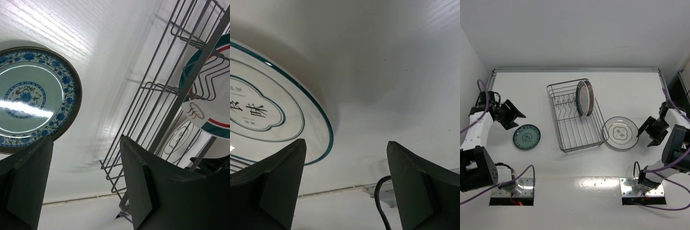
How far is the small plate at [20, 98] from my fingertips?
approx. 13 cm
Relative to the hand, does the red-lined plate at [221, 100] fall on the left or right?
right
Question for the scene: gripper goes 30 cm ahead in its facing direction — is the red-lined plate at [221, 100] still beyond it?
nope
